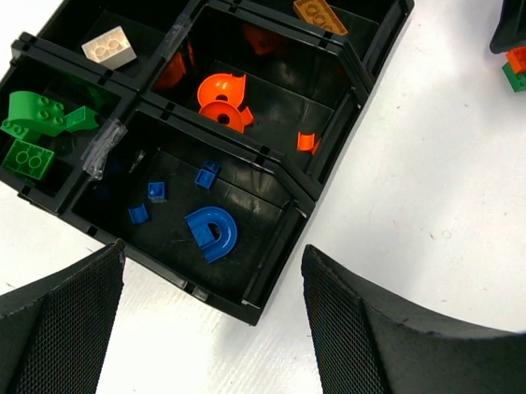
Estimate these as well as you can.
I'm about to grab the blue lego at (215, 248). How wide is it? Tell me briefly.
Something like 4 cm.

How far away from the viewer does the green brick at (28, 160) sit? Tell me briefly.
About 37 cm.

